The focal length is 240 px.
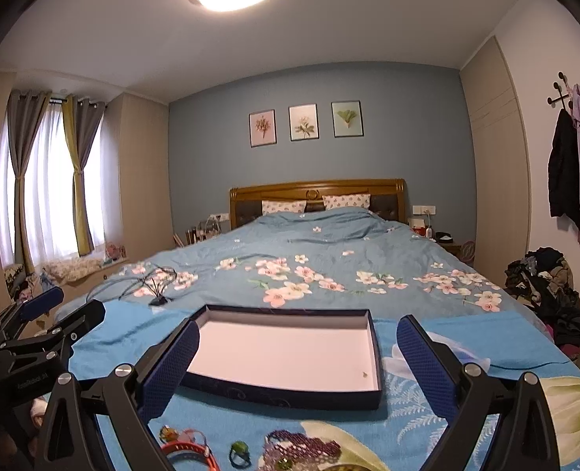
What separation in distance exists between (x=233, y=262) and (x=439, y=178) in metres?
2.170

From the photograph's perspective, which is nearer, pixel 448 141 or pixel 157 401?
pixel 157 401

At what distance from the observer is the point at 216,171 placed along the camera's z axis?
2.663 m

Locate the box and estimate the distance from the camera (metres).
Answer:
[287,354], 0.311 metres

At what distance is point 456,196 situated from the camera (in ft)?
6.734

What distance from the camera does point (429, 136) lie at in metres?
2.031

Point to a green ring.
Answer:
(240, 451)

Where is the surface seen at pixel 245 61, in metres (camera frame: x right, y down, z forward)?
(-0.479, -1.848, 2.042)

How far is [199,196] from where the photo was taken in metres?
2.769

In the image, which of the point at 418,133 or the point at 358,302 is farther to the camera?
the point at 418,133

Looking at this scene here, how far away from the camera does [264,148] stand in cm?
248.0

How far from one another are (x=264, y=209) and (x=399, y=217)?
1.313 metres

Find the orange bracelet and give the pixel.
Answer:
[195,457]

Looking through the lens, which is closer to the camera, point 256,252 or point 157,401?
point 157,401

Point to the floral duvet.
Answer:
(315, 264)

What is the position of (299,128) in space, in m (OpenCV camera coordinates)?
(0.090, -1.121, 2.354)

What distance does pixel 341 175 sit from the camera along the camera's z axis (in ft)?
7.655

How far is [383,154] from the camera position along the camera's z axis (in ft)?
7.190

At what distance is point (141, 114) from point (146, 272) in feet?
7.609

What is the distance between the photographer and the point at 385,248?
1.233 metres

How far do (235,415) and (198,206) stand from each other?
9.358 feet
